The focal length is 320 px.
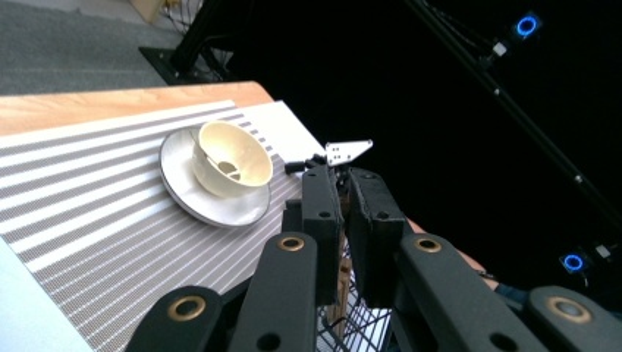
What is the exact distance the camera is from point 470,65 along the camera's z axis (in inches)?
47.38

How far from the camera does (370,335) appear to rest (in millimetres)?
511

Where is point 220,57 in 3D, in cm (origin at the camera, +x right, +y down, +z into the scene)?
(-52.5, -69.0, 185.3)

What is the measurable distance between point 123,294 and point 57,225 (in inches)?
3.76

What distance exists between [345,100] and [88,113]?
119.5 centimetres

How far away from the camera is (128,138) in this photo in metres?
0.436

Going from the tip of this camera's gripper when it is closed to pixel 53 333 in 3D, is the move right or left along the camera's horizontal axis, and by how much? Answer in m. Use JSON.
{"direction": "left", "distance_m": 0.226}

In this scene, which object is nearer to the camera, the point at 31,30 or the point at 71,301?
the point at 71,301

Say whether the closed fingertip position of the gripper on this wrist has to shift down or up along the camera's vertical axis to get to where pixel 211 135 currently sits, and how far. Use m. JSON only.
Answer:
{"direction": "up", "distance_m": 0.067}

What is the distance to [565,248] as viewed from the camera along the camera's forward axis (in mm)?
1264

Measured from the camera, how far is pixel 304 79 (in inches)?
61.90

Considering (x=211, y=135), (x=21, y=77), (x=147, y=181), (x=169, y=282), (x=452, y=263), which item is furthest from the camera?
(x=21, y=77)

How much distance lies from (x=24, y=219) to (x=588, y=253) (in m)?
1.666

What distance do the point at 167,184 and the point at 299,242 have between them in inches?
14.57

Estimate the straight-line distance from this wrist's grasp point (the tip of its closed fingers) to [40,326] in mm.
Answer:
303

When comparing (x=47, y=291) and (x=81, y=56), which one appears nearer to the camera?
(x=47, y=291)

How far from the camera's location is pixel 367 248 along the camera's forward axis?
7.9 centimetres

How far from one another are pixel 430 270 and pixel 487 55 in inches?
55.27

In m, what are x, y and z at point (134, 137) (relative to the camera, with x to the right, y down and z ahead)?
(-0.248, -0.055, 0.446)

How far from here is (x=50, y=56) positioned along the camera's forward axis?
1259 mm

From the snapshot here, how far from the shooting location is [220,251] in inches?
16.82

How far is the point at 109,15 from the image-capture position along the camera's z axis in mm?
1655

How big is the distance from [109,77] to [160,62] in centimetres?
33.7

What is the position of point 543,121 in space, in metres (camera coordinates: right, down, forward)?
(0.869, -0.206, 1.179)

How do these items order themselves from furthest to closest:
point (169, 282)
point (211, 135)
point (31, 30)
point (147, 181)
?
point (31, 30) > point (211, 135) > point (147, 181) > point (169, 282)

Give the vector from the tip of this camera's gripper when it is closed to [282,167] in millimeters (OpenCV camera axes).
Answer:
(-67, -24, 530)

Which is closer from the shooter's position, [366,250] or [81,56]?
[366,250]
